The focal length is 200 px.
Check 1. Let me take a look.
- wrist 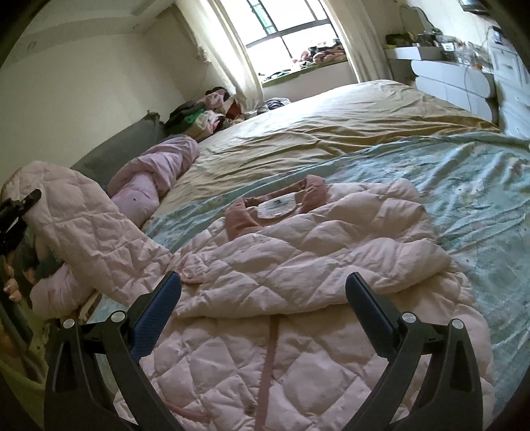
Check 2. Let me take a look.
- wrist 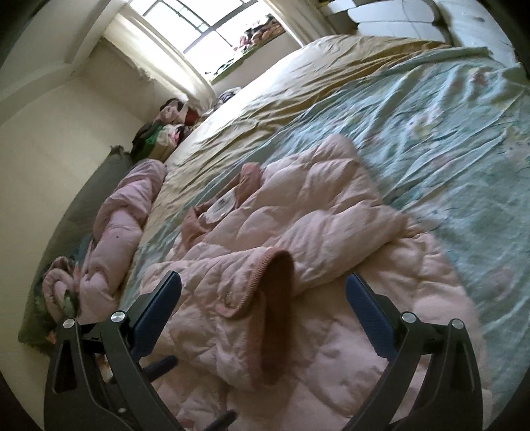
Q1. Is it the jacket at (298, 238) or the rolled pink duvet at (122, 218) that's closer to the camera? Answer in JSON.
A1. {"result": "jacket"}

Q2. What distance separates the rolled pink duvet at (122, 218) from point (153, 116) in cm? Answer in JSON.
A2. {"result_cm": 228.9}

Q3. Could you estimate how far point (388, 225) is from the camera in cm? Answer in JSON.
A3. {"result_cm": 16.7}

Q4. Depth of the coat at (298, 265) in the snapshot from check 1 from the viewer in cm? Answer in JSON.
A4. {"result_cm": 27.5}

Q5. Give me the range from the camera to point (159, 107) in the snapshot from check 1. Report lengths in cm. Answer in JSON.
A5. {"result_cm": 212.7}

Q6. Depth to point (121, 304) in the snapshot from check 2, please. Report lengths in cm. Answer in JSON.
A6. {"result_cm": 70.3}

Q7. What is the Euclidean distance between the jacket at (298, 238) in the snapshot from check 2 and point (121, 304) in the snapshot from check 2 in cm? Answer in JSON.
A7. {"result_cm": 92.0}

